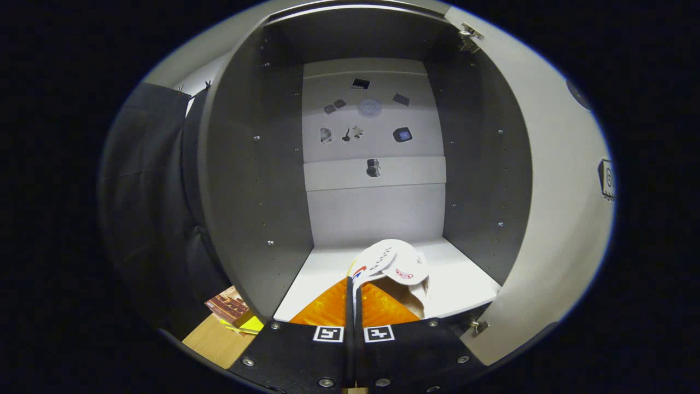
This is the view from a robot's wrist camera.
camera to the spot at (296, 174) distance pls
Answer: 0.355 m
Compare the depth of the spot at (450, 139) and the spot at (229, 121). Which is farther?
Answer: the spot at (450, 139)
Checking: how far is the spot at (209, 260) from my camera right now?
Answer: 0.656 m
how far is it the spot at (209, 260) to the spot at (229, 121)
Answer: 0.922 m
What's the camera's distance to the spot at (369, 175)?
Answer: 0.403 m
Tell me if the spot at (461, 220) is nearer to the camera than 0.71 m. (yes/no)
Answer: yes
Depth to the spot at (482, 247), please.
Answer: 0.248 m
